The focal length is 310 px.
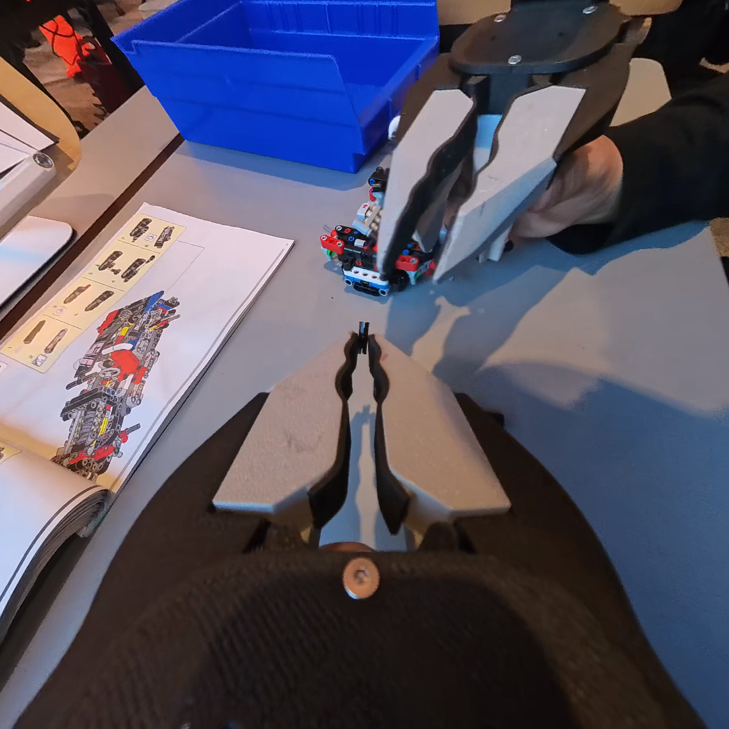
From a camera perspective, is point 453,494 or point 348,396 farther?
point 348,396

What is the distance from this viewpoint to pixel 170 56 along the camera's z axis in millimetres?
310

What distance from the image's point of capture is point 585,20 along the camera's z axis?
138mm

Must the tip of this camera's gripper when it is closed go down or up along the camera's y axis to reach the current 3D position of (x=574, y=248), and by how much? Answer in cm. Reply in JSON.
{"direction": "up", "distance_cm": 8.3}

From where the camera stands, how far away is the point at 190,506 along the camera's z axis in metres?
0.064

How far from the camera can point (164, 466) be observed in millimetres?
208

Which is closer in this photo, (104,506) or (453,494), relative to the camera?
(453,494)

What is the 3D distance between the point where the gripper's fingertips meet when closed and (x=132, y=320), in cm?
23.6

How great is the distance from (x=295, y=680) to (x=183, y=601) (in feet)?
0.068

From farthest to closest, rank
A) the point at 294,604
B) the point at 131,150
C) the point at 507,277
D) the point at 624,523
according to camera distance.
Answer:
1. the point at 131,150
2. the point at 507,277
3. the point at 624,523
4. the point at 294,604

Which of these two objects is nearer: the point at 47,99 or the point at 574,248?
the point at 574,248

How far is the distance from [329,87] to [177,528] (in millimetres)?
341

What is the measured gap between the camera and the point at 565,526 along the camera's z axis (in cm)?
6.1

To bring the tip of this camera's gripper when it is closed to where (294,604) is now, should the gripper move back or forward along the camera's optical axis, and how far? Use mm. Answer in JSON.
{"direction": "back", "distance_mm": 105}

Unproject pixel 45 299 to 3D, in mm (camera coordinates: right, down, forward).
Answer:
(-312, -64, 299)

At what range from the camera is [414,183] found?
0.132m

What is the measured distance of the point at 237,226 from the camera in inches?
12.53

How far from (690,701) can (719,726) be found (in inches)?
0.41

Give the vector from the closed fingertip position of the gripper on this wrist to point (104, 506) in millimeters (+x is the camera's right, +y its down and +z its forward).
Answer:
(-166, 106, 44)

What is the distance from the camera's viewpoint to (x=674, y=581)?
0.153 m

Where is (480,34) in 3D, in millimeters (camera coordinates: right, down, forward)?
(59, -167, 155)

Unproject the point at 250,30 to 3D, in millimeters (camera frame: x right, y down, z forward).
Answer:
(-165, -480, 440)

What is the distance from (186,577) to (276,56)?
36.8 centimetres

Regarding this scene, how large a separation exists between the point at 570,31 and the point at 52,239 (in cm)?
48.1

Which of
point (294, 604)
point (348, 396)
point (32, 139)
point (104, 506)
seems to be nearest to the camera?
point (294, 604)

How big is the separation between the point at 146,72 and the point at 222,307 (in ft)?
1.020

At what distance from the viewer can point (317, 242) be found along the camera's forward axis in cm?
29.5
